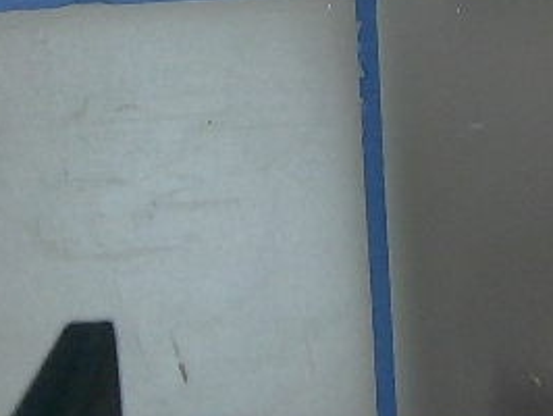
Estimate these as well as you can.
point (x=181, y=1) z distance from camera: 454mm
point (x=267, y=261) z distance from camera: 488mm
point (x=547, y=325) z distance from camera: 486mm
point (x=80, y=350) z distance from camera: 137mm
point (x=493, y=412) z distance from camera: 501mm
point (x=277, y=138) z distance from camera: 470mm
